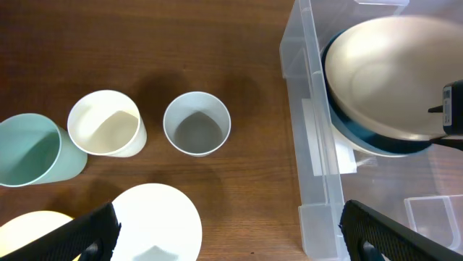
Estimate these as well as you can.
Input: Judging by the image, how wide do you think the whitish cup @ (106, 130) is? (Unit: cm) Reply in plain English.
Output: It measures about 8.1 centimetres.
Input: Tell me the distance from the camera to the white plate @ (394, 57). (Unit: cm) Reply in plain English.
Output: That's 34.4 centimetres.
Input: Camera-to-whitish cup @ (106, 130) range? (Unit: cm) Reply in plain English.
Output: I'd estimate 32.6 centimetres.
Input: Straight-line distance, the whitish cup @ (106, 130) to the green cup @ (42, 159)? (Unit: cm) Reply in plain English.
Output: Roughly 8.8 centimetres.
